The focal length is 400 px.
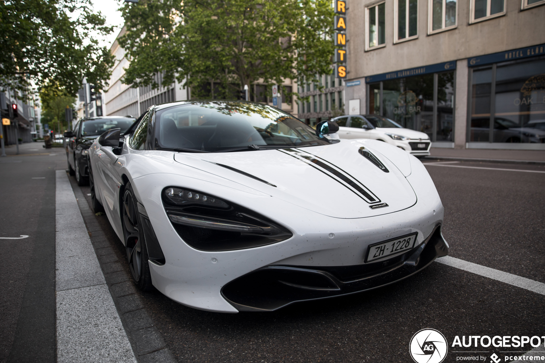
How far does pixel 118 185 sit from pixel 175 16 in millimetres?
29233

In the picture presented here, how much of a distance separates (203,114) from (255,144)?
61 centimetres

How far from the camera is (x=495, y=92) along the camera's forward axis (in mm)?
16010

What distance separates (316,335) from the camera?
2.02m

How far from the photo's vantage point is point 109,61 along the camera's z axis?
2420 cm

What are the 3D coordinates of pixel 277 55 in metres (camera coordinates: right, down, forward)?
(0.30, -7.37, 23.56)

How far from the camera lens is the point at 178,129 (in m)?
3.14

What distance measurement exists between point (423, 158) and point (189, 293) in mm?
13271

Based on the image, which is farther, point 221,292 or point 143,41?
point 143,41

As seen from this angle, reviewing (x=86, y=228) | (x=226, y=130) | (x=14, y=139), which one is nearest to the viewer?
(x=226, y=130)

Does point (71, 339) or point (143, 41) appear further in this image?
point (143, 41)

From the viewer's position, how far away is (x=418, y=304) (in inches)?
91.1

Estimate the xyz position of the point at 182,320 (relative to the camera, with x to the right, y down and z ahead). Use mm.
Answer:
(-507, 777, 2259)

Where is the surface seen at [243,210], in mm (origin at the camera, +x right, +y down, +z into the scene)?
(-143, 146, 2017)

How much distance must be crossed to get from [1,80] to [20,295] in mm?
26041

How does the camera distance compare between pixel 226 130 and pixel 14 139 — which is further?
pixel 14 139

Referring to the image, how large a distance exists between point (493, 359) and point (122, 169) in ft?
8.23

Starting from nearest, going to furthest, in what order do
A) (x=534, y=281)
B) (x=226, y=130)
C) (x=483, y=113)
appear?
(x=534, y=281), (x=226, y=130), (x=483, y=113)

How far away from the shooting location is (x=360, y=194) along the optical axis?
2.34 meters

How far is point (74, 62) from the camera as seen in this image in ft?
71.4

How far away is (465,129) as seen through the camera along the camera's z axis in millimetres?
17069

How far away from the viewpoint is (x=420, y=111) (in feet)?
61.9

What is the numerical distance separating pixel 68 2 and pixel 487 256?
26.0m
